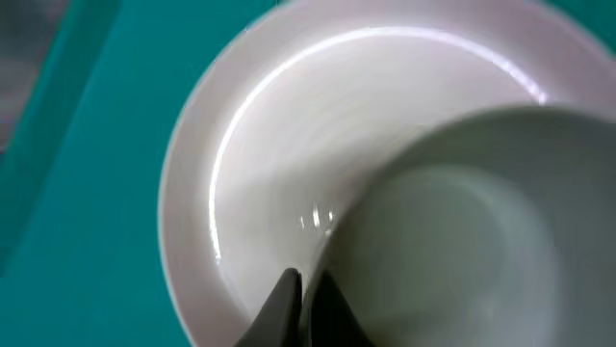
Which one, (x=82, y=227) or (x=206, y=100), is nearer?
(x=206, y=100)

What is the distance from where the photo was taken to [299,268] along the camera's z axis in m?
0.141

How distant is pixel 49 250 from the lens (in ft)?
0.546

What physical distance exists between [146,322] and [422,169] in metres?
0.150

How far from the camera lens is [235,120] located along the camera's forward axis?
0.478ft

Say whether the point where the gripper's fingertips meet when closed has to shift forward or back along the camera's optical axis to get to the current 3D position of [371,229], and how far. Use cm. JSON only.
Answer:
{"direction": "forward", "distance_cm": 3.5}

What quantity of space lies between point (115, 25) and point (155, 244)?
122 mm

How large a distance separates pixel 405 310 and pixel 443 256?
0.089 ft

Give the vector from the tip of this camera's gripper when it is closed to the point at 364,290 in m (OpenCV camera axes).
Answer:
(0.024, 0.014, 0.034)

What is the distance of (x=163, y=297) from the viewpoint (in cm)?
15.3

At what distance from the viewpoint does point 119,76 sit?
168mm

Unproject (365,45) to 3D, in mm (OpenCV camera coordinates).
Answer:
(27, -57, 141)

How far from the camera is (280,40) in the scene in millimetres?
139

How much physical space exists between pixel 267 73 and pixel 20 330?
187 mm

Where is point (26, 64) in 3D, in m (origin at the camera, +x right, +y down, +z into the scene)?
(-0.157, -0.061, 0.174)

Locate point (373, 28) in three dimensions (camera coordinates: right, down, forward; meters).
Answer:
(0.031, -0.065, 0.140)

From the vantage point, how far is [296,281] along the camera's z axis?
0.084 meters

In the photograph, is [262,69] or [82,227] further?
[82,227]

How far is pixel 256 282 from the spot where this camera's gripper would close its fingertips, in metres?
0.054

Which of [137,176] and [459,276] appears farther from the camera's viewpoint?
[137,176]

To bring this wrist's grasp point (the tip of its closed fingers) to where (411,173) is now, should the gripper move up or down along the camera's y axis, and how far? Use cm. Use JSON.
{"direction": "up", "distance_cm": 3.4}

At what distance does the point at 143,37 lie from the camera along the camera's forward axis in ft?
0.549

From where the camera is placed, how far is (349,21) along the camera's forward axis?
0.456 feet

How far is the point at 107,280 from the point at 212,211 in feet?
0.232

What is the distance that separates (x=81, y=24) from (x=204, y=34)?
0.067 m
